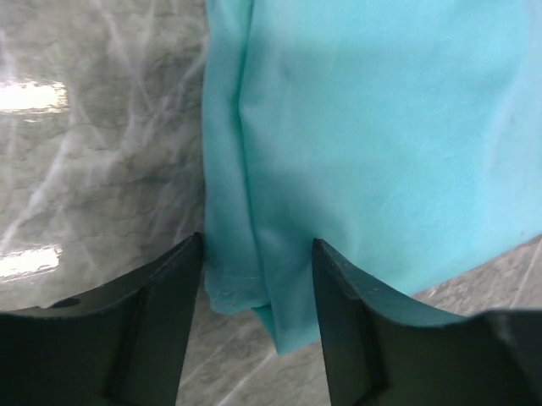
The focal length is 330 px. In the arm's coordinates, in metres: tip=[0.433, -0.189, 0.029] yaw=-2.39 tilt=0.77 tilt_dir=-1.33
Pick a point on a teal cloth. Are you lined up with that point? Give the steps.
Teal cloth: pixel (373, 126)
Going straight down, the gripper lands at: (256, 244)
Offset right in the picture: about 0.053 m
Offset up in the picture: about 0.052 m
Picture right, in the arm's axes = (cos(yaw), sin(yaw)) = (cos(-2.39), sin(-2.39)) = (-0.731, -0.683)
Picture up, in the arm's axes = (-sin(yaw), cos(yaw)) = (0.683, -0.731)
Move = offset right * picture right + offset up * picture up = 0.053 * (-0.731, -0.683) + 0.052 * (0.683, -0.731) = (-0.003, -0.074) m
New position = tip + move = (0.433, -0.189) + (-0.003, -0.074) = (0.430, -0.263) m
Length of the move = sqrt((-0.003)^2 + (-0.074)^2) = 0.074 m
Lined up (within 0.02 m)? 0.074 >= 0.02, so no
